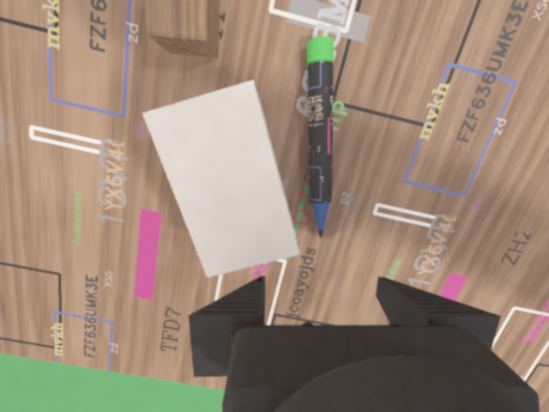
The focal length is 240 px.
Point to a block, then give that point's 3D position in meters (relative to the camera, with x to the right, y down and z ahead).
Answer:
(225,178), at (-0.026, -0.015, 0.127)

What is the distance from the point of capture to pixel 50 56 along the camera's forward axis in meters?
0.158

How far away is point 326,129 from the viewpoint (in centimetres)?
15.6

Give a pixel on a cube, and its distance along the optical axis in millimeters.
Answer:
(184, 26), 127 millimeters

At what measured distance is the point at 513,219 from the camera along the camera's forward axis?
0.190m

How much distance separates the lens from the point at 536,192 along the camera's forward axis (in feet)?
0.606

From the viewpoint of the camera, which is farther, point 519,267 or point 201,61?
point 519,267

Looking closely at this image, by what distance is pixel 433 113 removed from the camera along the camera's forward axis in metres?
0.169

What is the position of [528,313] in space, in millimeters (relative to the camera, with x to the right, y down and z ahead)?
(228, 96, 215)

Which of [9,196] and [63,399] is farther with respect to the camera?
[63,399]

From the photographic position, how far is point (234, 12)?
0.152 meters

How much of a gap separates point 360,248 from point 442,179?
80 mm

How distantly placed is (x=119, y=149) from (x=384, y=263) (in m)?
0.224

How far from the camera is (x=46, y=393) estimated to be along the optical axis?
147.5 centimetres

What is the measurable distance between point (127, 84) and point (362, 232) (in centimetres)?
20.2

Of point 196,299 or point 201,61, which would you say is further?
point 196,299

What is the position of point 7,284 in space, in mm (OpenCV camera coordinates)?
(-227, 67, 204)

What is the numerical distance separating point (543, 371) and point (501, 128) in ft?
0.803

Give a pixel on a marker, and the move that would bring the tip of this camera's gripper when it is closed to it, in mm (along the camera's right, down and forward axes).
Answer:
(320, 125), offset (1, -101, 9)

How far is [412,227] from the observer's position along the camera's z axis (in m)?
0.192
